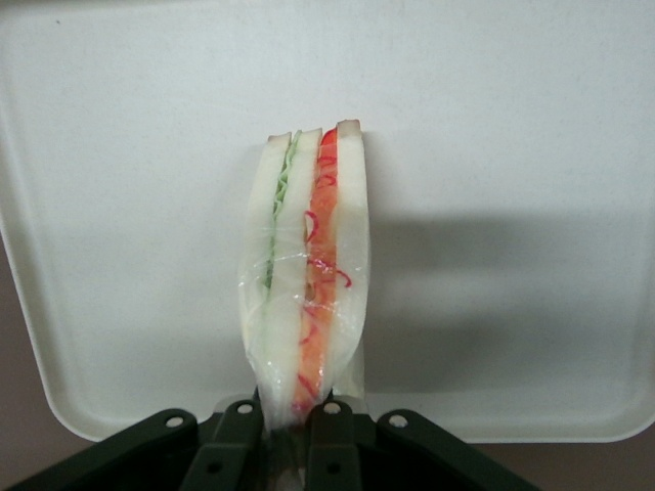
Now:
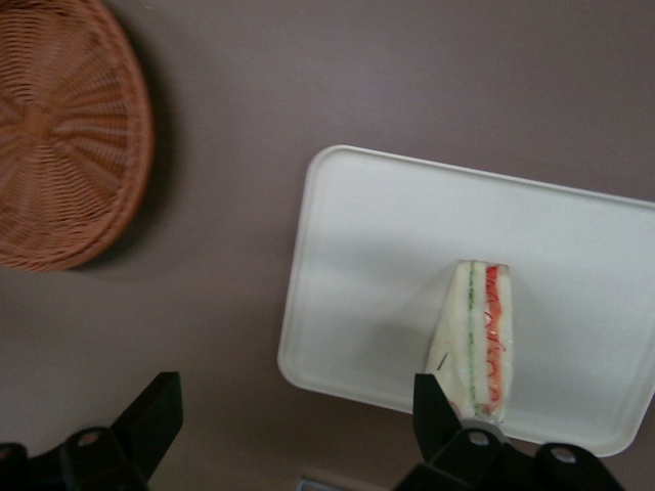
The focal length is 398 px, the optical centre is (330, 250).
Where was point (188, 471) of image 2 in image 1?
out of view
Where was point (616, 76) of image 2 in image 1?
out of view
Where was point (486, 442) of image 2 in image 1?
on the gripper
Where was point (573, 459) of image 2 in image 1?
on the gripper
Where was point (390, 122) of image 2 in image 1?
out of view
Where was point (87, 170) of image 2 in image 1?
out of view
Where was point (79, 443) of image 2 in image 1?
on the gripper
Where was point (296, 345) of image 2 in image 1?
[75, 377]
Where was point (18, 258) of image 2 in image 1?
out of view
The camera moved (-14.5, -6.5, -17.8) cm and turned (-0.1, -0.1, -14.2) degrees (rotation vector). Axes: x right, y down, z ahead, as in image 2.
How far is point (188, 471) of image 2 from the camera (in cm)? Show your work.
In image 1: out of view, so can't triangulate
Depth ~ 50.1 cm
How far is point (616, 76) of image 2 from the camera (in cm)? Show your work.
In image 1: out of view, so can't triangulate
Depth ~ 34.0 cm
